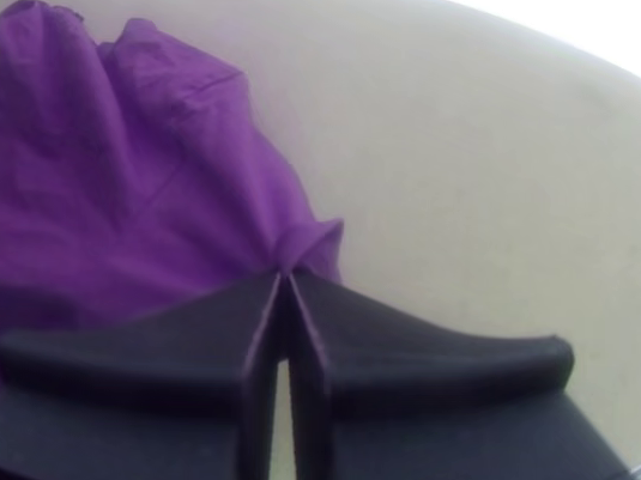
In three-dimensional space, how far apart are pixel (372, 47) and pixel (626, 281)? Report lengths in cm. No need to be exact. Best guess: 23 centimeters.
In three-dimensional space, how far apart are pixel (635, 250) and pixel (604, 208)? Report lengths in cm. No need to be exact. Best guess: 4 centimeters.
In three-dimensional space, how far apart are pixel (633, 80) and pixel (604, 111)? Report lengths in cm. No need to be exact. Best guess: 5 centimeters.
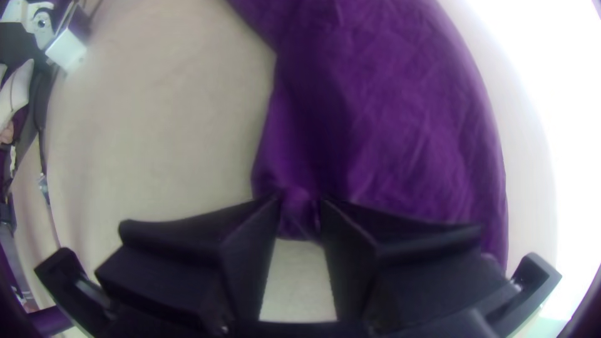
In three-dimensional space, how far apart are pixel (231, 153) and pixel (439, 202)? Report lengths in cm. No need to be exact. Best guess: 15 centimeters.
In three-dimensional space, how far apart are pixel (243, 113) and pixel (463, 97)? Report lengths in cm. No need to be exact. Best guess: 16 centimeters.
In three-dimensional space, how far apart are pixel (456, 191) and pixel (277, 297)? Report lengths in cm. No need to be exact. Best guess: 15 centimeters.
